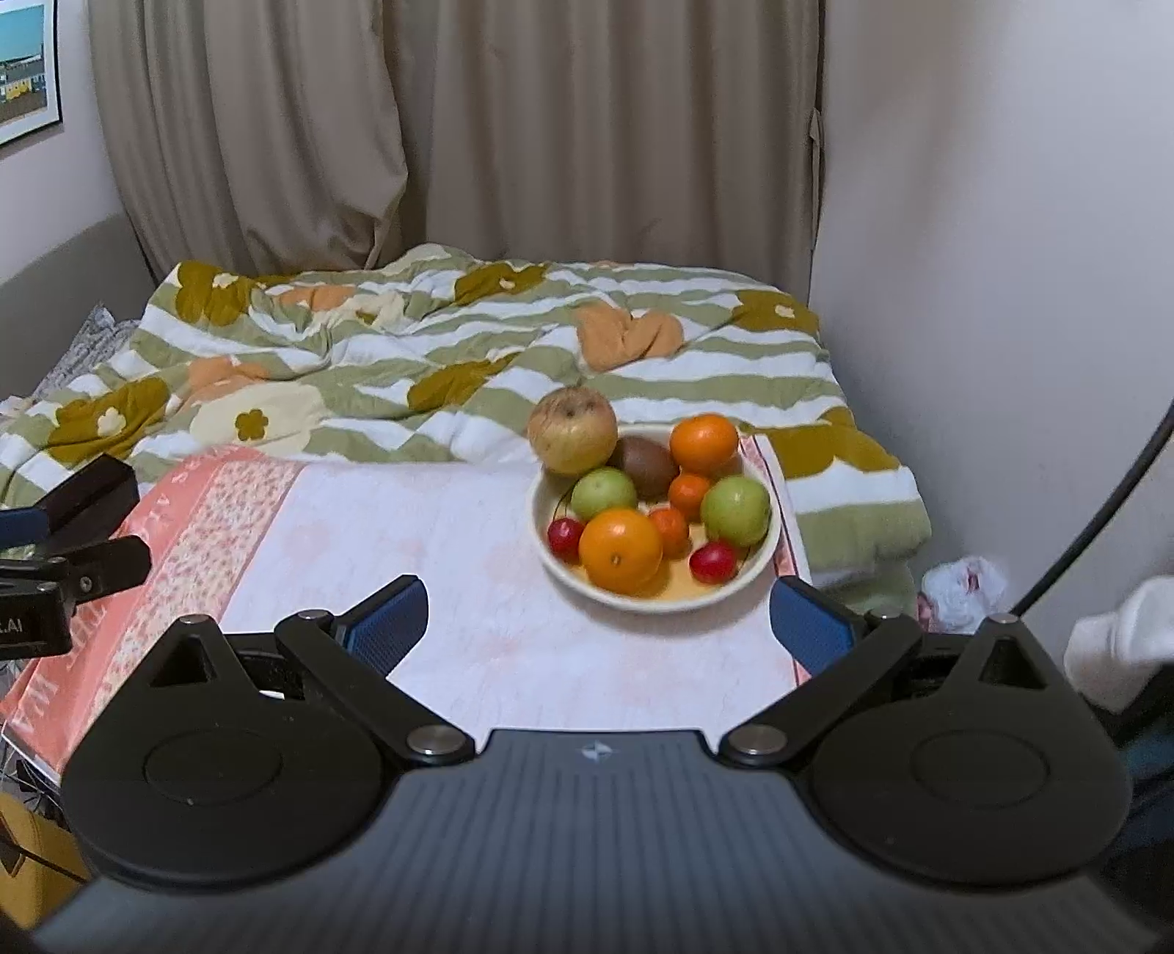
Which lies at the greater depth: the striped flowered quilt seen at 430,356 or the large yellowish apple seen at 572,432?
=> The farther one is the striped flowered quilt.
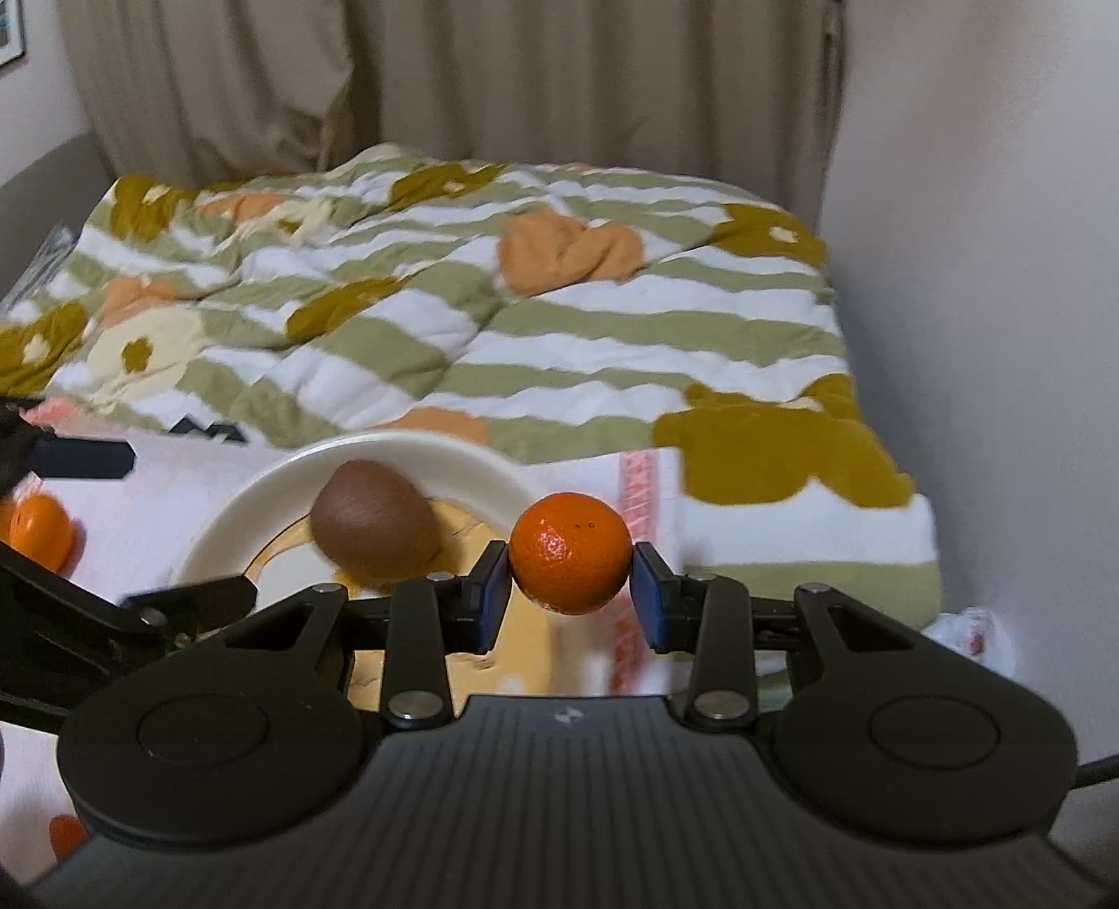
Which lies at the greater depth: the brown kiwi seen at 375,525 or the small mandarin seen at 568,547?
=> The farther one is the brown kiwi.
